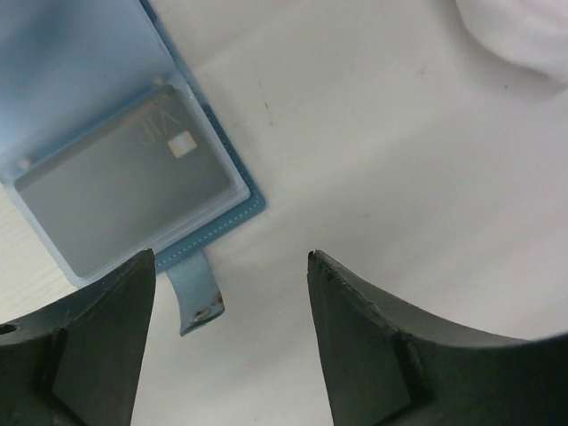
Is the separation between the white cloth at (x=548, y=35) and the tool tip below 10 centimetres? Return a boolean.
False
